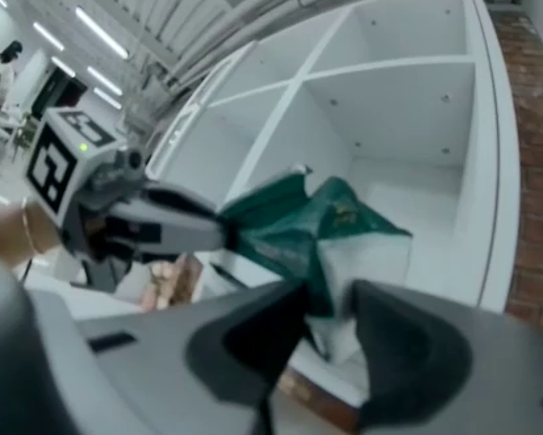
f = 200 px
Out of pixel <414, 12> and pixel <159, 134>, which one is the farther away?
pixel <159, 134>
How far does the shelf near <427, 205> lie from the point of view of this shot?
30.0 centimeters
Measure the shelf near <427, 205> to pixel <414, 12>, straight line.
44.3 centimeters
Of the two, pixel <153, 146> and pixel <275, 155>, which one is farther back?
pixel <153, 146>
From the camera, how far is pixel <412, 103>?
20.1 centimeters
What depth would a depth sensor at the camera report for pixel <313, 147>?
34.1 centimeters
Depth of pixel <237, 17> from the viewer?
105.5 centimeters
